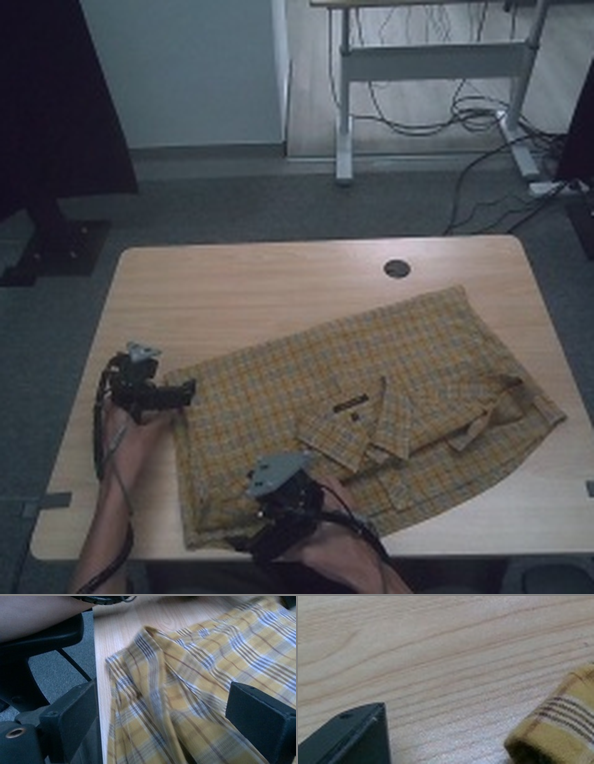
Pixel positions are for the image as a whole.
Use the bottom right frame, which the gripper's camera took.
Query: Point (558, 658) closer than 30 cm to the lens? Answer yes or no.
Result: yes
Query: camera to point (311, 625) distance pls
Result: 13.9 cm
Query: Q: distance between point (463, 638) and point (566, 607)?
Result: 3.9 cm
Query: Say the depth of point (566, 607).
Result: 12.7 cm
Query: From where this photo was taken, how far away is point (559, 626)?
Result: 12.3 cm
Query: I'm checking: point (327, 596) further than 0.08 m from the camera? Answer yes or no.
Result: yes
